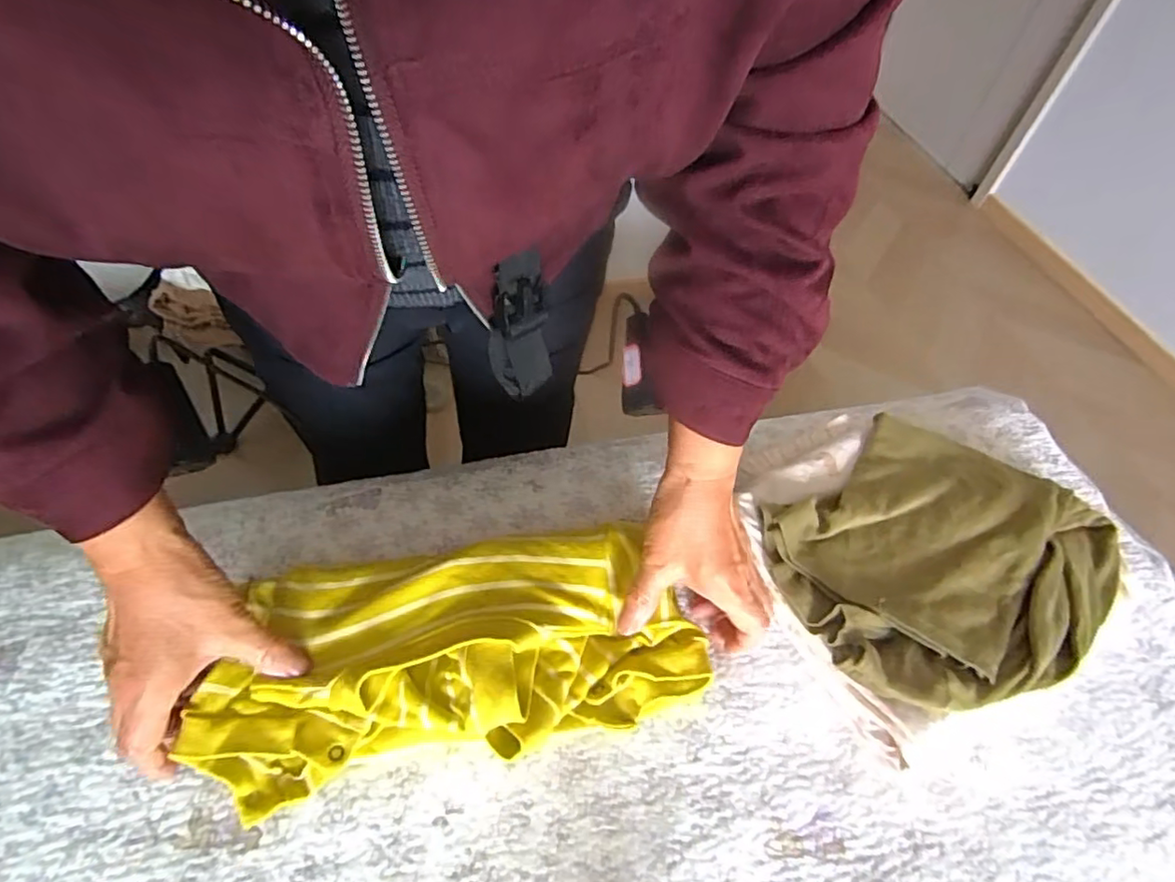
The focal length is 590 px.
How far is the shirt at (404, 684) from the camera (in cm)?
40.2
